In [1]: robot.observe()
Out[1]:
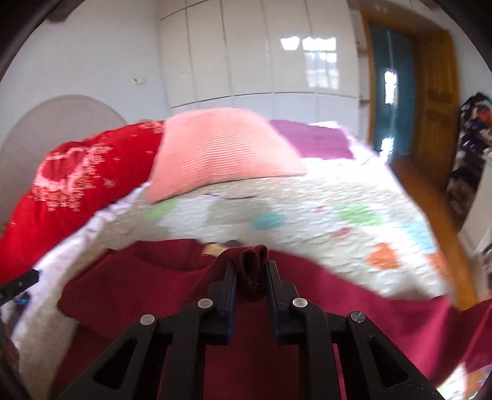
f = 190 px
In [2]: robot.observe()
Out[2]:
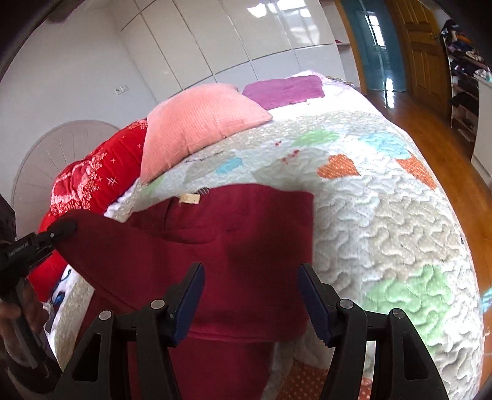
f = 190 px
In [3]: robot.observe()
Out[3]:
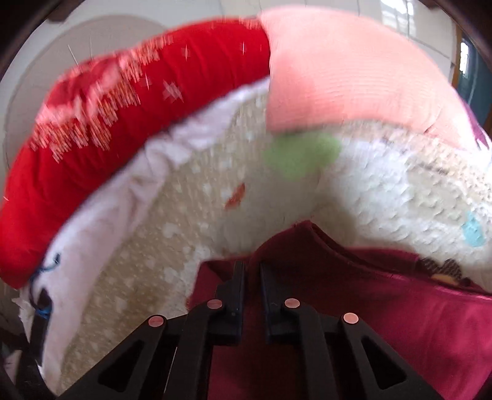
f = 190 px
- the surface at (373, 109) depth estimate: 0.172 metres.
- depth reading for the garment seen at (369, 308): 0.110 metres.
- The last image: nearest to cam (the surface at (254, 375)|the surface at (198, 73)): The surface at (254, 375).
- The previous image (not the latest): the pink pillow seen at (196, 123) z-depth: 0.448 metres.
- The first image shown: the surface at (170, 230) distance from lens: 0.346 metres.
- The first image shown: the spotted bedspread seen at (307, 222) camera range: 0.320 metres.
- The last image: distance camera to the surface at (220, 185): 0.200 metres.
